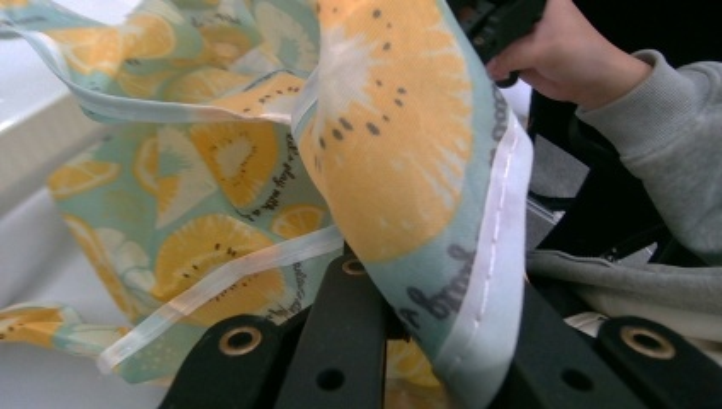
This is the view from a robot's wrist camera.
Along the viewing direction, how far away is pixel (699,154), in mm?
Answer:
316 mm
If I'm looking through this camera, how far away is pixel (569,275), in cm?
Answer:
38.5 cm
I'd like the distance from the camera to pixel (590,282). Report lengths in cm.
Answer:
36.8 cm
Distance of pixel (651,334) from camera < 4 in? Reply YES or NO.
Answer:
YES
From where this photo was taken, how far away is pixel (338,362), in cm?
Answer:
5.7 cm
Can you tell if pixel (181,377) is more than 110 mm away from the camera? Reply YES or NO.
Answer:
NO
